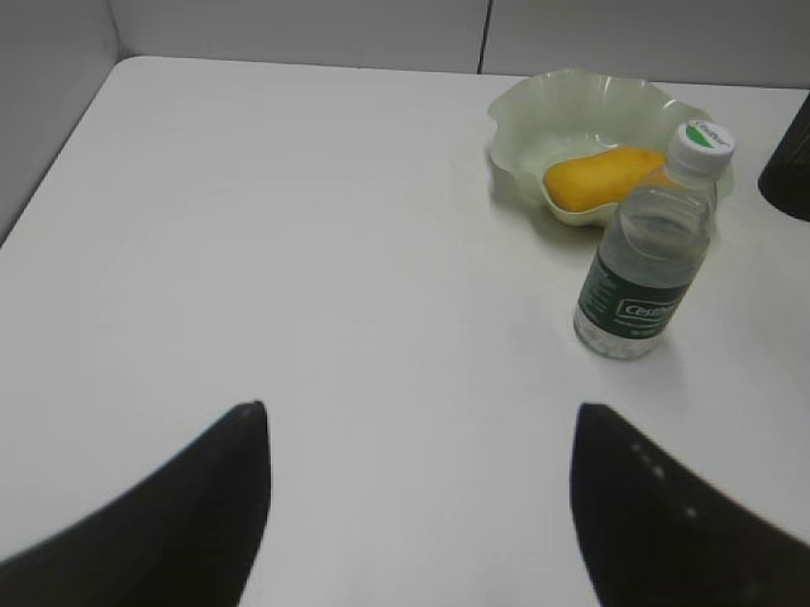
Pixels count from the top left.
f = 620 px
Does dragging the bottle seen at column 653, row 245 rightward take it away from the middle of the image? yes
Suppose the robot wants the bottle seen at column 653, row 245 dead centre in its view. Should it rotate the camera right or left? right
